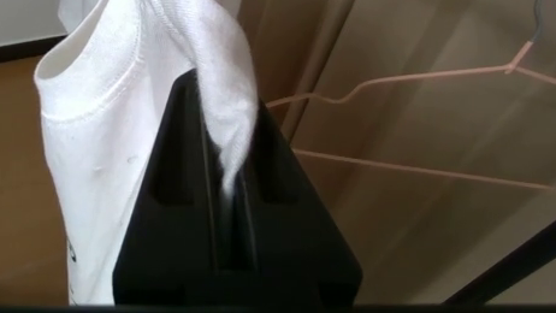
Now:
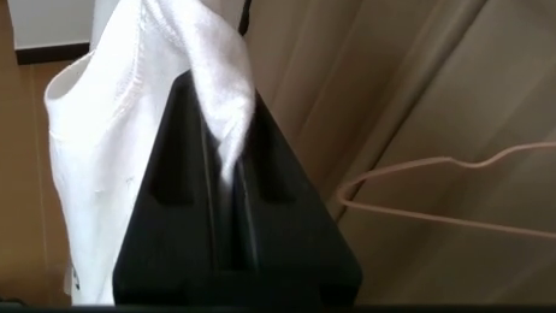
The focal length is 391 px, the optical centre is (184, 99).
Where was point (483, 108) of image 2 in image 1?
[376, 71]
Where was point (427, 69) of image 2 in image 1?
[328, 40]
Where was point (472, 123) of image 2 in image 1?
[369, 85]
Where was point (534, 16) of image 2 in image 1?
out of view
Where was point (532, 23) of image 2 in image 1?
out of view
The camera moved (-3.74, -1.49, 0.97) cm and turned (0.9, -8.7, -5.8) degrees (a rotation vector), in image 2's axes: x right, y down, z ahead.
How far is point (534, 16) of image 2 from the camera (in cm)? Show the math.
In image 1: out of view, so can't triangulate
Estimated depth ~ 55.1 cm
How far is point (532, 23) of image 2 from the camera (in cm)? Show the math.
In image 1: out of view, so can't triangulate
Estimated depth ~ 55.6 cm
